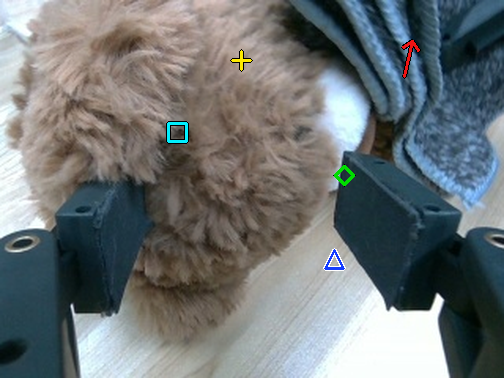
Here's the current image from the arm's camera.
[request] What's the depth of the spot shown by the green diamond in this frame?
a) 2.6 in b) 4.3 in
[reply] b) 4.3 in
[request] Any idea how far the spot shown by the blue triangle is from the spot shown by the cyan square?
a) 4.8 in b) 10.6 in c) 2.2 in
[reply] a) 4.8 in
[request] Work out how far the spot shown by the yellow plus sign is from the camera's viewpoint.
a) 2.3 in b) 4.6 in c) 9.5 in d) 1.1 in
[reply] b) 4.6 in
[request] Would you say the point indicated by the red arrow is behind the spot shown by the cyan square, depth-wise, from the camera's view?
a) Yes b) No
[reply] a) Yes
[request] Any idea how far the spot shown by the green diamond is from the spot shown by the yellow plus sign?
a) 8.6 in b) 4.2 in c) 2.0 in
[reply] c) 2.0 in
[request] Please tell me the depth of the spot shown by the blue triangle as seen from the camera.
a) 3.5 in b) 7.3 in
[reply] b) 7.3 in
